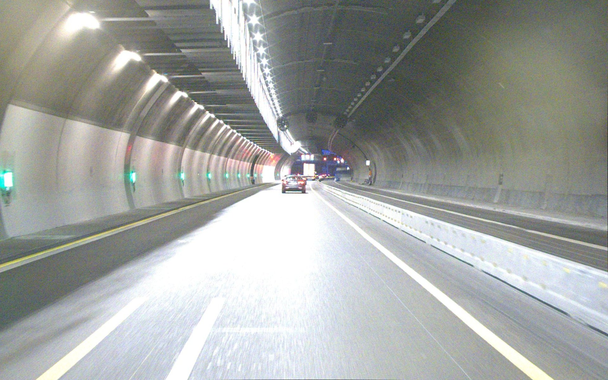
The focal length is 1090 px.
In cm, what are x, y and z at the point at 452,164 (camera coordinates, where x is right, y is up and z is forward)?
(1036, 149, 7449)

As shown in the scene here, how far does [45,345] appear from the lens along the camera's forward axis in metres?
9.33

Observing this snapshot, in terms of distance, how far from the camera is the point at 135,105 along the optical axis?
127ft

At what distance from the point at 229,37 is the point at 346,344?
2145 cm

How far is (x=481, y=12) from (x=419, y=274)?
23196 mm

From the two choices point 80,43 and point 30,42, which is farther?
point 80,43

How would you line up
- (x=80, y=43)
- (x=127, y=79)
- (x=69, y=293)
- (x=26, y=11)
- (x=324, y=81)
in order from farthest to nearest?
(x=324, y=81), (x=127, y=79), (x=80, y=43), (x=26, y=11), (x=69, y=293)

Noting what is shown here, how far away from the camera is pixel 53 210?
2803 cm

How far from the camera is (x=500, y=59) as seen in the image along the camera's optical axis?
43.0 m

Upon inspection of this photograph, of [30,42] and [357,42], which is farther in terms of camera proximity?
[357,42]

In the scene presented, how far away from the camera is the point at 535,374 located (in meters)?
8.21

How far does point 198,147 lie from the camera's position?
6619 cm

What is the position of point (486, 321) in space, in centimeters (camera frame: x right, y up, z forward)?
(188, -137, 1107)

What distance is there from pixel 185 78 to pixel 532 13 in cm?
1433

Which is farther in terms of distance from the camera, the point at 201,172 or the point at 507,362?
the point at 201,172

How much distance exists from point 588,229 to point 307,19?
1977cm

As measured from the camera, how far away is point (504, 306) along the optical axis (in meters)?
12.4

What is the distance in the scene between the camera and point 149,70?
3626 centimetres

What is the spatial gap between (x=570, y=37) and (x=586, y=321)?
2403 centimetres

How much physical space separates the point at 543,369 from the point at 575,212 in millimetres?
31164

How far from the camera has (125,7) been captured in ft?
88.8

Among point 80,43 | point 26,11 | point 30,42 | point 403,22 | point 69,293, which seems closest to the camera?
point 69,293

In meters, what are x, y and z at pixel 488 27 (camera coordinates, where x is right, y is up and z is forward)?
(6.77, 5.72, 39.30)
